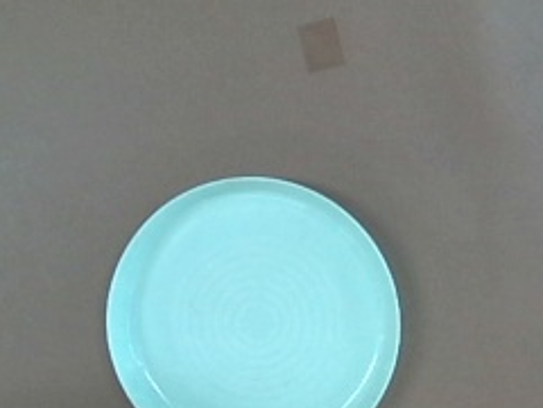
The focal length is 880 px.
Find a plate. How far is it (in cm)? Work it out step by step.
Position in the image: (252, 295)
Edges: (107, 323), (399, 323)
Apparent size = 399 - 107 = 292 px
True size ~ 18.6 cm
Depth = focal length * true size / apparent size = 880 * 18.6 / 292 = 56.1 cm
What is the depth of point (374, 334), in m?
0.561
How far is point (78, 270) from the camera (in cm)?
56.4
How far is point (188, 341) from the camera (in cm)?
56.5
